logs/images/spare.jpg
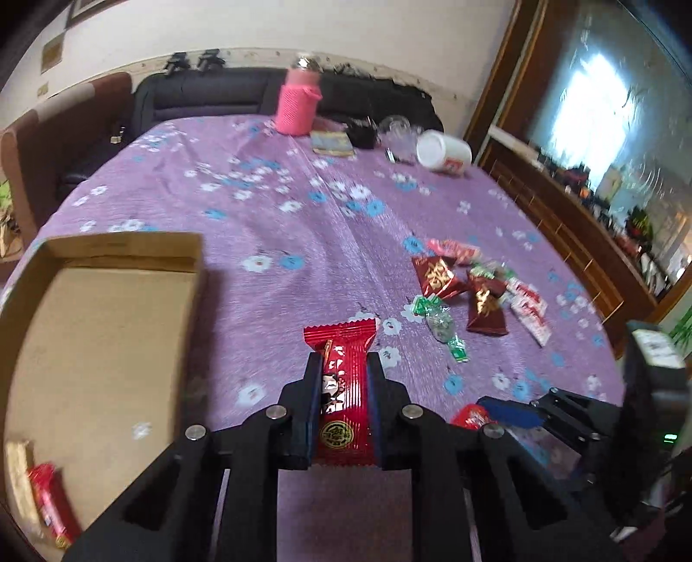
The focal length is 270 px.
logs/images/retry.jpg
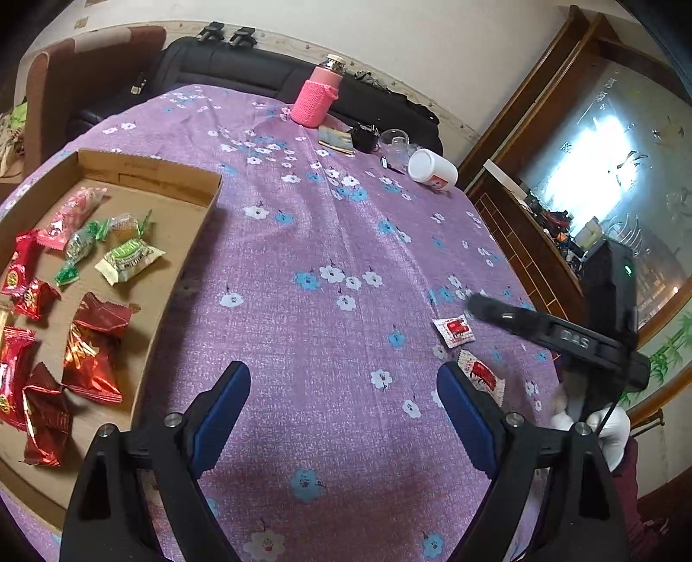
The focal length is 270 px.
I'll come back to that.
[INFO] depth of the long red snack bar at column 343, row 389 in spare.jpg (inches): 4.0
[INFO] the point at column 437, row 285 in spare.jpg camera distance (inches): 9.8
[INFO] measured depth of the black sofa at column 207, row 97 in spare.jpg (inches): 38.4
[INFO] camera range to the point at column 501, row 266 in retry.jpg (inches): 20.1
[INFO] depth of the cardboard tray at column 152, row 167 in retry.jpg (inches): 7.7
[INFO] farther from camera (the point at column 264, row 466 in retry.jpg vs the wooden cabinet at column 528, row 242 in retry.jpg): wooden cabinet at column 528, row 242 in retry.jpg
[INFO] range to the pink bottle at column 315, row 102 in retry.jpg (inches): 18.8
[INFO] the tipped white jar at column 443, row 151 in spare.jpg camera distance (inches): 18.0
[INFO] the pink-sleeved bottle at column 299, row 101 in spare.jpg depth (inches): 16.4
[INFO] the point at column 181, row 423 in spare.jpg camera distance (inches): 4.9
